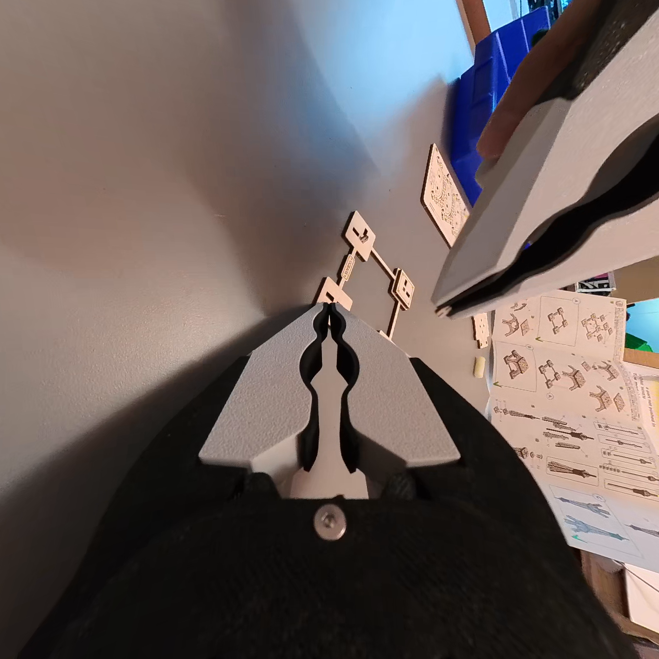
the instruction sheet at pixel (570,410) or the spot at (384,383) in front ... the spot at (384,383)
closer: the spot at (129,606) or the small pale cylinder at pixel (478,367) ... the spot at (129,606)
depth of the spot at (318,355) ... 4 in
distance from the instruction sheet at pixel (570,410) to the small pale cylinder at pixel (478,367) ... 5 in
the spot at (33,173) distance from viewpoint ... 3 in
the spot at (441,171) or the spot at (147,150) in front ... the spot at (147,150)
the spot at (416,139) z-depth ... 11 in
Euclidean the spot at (318,355)–the spot at (129,606) ... 3 in
